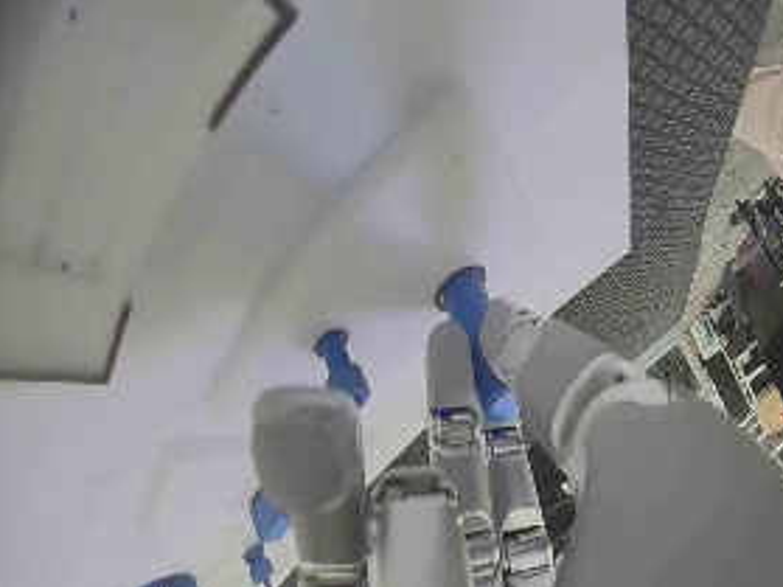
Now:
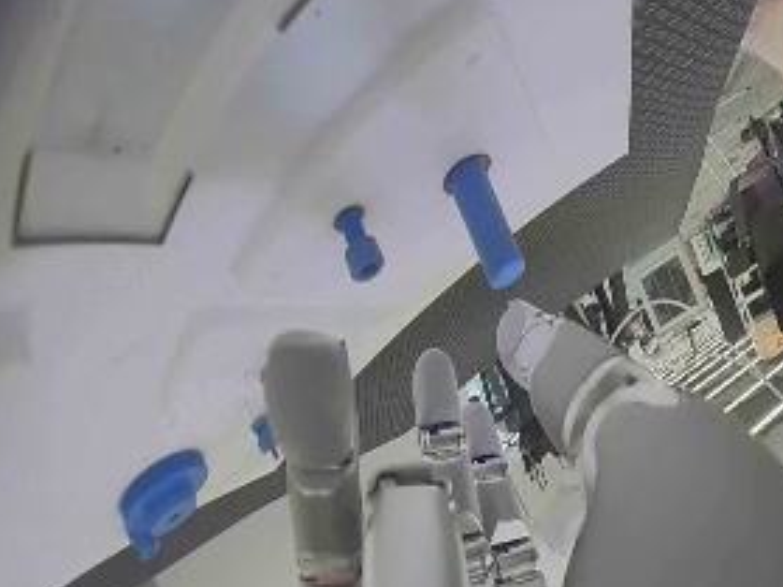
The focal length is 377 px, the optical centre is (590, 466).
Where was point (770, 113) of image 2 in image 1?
[755, 194]
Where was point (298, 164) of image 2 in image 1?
[268, 286]
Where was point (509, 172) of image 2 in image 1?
[507, 283]
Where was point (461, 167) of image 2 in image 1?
[454, 280]
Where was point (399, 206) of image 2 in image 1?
[387, 327]
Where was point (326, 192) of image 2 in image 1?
[304, 316]
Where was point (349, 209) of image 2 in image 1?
[331, 333]
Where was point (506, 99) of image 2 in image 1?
[498, 204]
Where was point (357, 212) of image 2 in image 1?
[340, 335]
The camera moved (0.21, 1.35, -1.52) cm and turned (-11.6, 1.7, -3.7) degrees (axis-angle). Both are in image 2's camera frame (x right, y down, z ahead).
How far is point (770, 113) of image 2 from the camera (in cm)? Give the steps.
In image 1: (755, 194)
Lens distortion: too large to triangulate
Depth by eye ≈ 184.6 cm
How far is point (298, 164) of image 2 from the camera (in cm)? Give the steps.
In image 1: (268, 286)
Lens distortion: too large to triangulate
Depth by eye ≈ 7.3 cm
